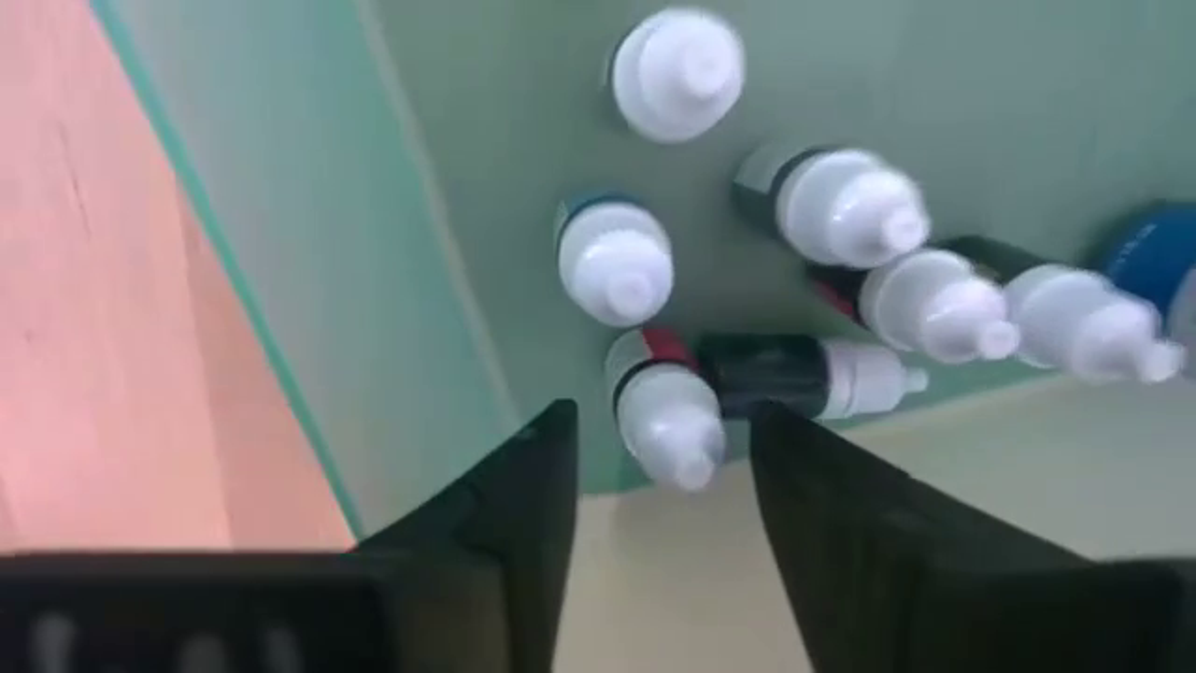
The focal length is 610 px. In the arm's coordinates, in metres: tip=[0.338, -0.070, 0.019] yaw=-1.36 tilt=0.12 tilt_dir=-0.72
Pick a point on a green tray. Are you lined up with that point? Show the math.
Green tray: pixel (430, 281)
Spot straight below the gripper: (653, 438)
Gap right in the image ≈ -0.043 m
Gap up in the image ≈ 0.024 m
Image right, in the arm's axes = (cos(yaw), sin(yaw)) = (cos(-1.36), sin(-1.36)) = (0.209, -0.978)
Image up, in the arm's axes = (-sin(yaw), cos(yaw)) = (0.978, 0.209)
Move = gap right × image right + gap up × image up = -0.043 × (0.209, -0.978) + 0.024 × (0.978, 0.209) = (0.014, 0.047) m
New position = tip + move = (0.338, -0.070) + (0.014, 0.047) = (0.352, -0.023) m
Length of the move = √(0.014² + 0.047²) = 0.049 m
Lined up (within 0.02 m)? 0.049 ≥ 0.02, so no
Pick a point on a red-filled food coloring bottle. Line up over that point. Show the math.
Red-filled food coloring bottle: pixel (666, 412)
Spot straight below the gripper: (653, 438)
Gap right in the image ≈ 0.001 m
Gap up in the image ≈ 0.008 m
Image right, in the arm's axes = (cos(yaw), sin(yaw)) = (cos(-1.36), sin(-1.36)) = (0.209, -0.978)
Image up, in the arm's axes = (-sin(yaw), cos(yaw)) = (0.978, 0.209)
Move = gap right × image right + gap up × image up = 0.001 × (0.209, -0.978) + 0.008 × (0.978, 0.209) = (0.008, 0.001) m
New position = tip + move = (0.338, -0.070) + (0.008, 0.001) = (0.346, -0.069) m
Length of the move = √(0.008² + 0.001²) = 0.008 m
Lined up to begin with (within 0.02 m)? 0.008 < 0.02, so yes
